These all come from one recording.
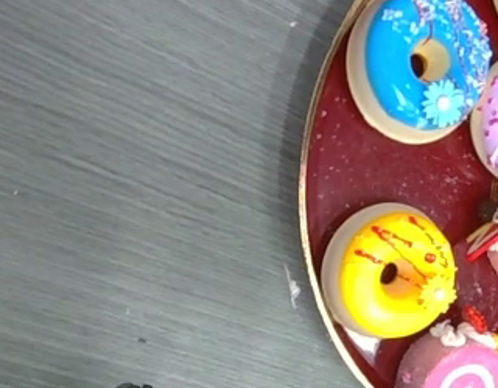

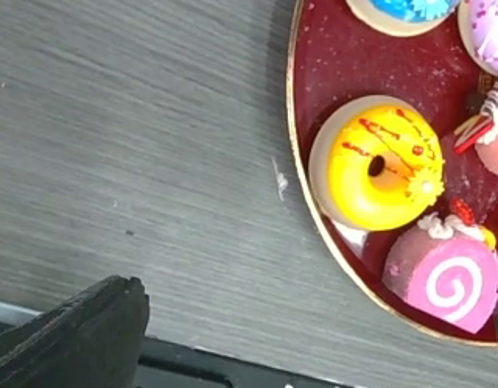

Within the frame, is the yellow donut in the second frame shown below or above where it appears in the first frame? Above
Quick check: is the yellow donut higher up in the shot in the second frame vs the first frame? Yes
